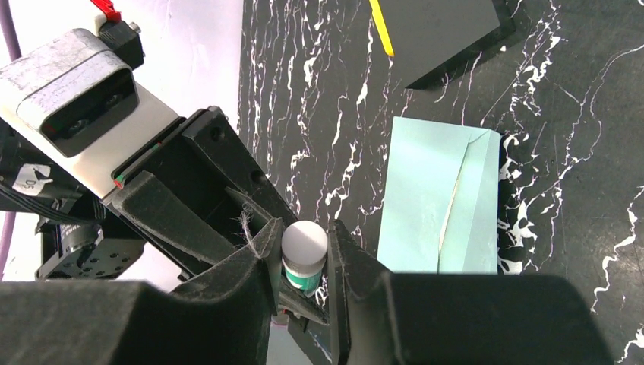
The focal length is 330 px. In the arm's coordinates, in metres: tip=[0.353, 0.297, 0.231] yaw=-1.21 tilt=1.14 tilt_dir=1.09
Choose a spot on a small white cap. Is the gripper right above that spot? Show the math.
Small white cap: at (304, 239)
Where the gripper would land: (522, 186)
Error right in the image ≈ 0.017 m (as if seen from straight overhead; perspective puts the point's pixel left of the landing spot)
Error up in the image ≈ -0.001 m
Image right, in the arm's axes = (cos(yaw), sin(yaw)) = (cos(-1.21), sin(-1.21)) = (0.353, -0.936)
Image up, in the arm's axes = (-sin(yaw), cos(yaw)) = (0.936, 0.353)
Move = error right × image right + error up × image up = 0.017 × (0.353, -0.936) + (-0.001) × (0.936, 0.353) = (0.005, -0.016) m
New position = tip + move = (0.353, 0.297) + (0.005, -0.016) = (0.358, 0.281) m
Length of the move = √(0.005² + (-0.016)²) = 0.017 m
Lined up (within 0.02 m)? 0.017 < 0.02, so yes
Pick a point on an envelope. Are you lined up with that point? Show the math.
Envelope: at (441, 186)
Where the gripper would land: (522, 186)
Error right in the image ≈ -0.075 m
Error up in the image ≈ -0.007 m
Image right, in the arm's axes = (cos(yaw), sin(yaw)) = (cos(-1.21), sin(-1.21)) = (0.353, -0.936)
Image up, in the arm's axes = (-sin(yaw), cos(yaw)) = (0.936, 0.353)
Move = error right × image right + error up × image up = -0.075 × (0.353, -0.936) + (-0.007) × (0.936, 0.353) = (-0.033, 0.068) m
New position = tip + move = (0.353, 0.297) + (-0.033, 0.068) = (0.320, 0.365) m
Length of the move = √((-0.033)² + 0.068²) = 0.076 m
Lined up (within 0.02 m)? 0.076 ≥ 0.02, so no
